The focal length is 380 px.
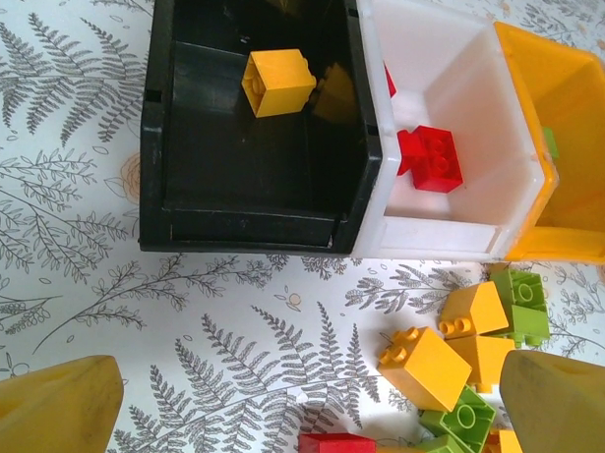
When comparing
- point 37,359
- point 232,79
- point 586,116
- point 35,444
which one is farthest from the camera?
point 586,116

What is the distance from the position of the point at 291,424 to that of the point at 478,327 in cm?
13.1

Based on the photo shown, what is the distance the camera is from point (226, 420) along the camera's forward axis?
204 mm

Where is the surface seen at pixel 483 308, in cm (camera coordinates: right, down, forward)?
(11.9, 5.4, 25.1)

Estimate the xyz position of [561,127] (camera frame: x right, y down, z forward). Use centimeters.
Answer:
(24.2, -9.3, 35.5)

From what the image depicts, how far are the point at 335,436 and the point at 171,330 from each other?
0.106m

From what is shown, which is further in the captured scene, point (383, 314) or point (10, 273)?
point (383, 314)

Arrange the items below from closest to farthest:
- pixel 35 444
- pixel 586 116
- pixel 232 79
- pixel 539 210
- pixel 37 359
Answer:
1. pixel 35 444
2. pixel 37 359
3. pixel 539 210
4. pixel 232 79
5. pixel 586 116

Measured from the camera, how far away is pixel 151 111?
16.9 centimetres

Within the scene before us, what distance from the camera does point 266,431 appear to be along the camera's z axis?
0.685 feet

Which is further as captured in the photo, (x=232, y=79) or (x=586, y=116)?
(x=586, y=116)

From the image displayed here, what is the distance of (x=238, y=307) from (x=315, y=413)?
76 mm

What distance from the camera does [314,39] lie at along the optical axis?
280mm

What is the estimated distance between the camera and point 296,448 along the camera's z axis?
211mm

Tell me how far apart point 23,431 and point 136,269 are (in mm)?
161

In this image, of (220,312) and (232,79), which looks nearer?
(220,312)

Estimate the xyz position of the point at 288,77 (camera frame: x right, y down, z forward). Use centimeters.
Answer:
(-1.0, -10.3, 26.4)

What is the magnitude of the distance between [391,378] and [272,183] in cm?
14.9

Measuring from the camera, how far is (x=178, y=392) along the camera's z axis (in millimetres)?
202

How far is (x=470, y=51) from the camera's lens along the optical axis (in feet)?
0.987

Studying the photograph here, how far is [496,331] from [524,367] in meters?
0.199

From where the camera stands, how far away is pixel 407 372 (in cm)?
21.8

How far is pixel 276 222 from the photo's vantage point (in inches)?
8.37
